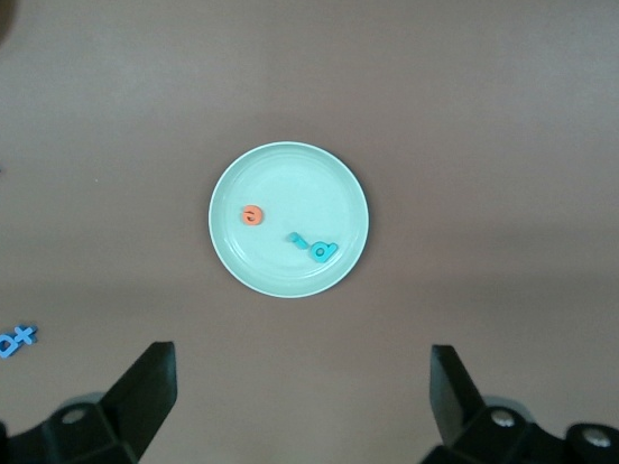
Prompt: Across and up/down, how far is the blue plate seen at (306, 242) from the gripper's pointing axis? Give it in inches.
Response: Go 0.9 in to the left and 1.8 in down.

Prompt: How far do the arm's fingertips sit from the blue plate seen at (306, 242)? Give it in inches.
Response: Around 15.7 in, I'd say.

